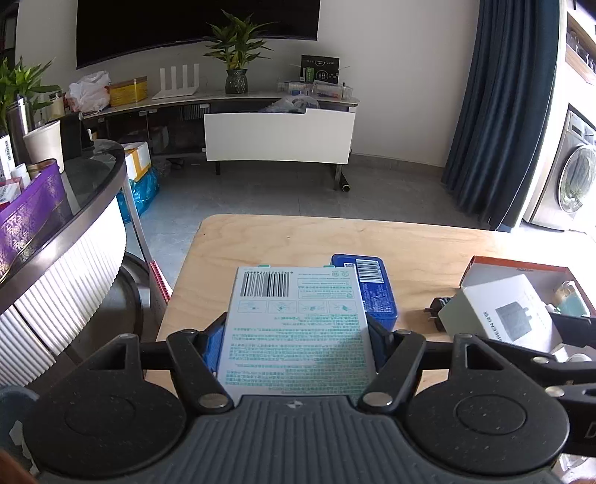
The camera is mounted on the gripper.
How far is the blue tin located at (373, 290) from me, looking through this camera? A rough figure will do.
Answer: That's 25 centimeters.
Estimate depth: the white-and-teal flat box located at (298, 320). A rough figure will do.
Answer: Its depth is about 12 centimeters.
Who's closer to the camera, pixel (200, 419) or pixel (85, 244)?
Answer: It looks like pixel (200, 419) is nearer.
Check whether the camera can see a wooden table.
Answer: Yes.
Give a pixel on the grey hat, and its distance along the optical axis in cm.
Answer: I can't see the grey hat here.
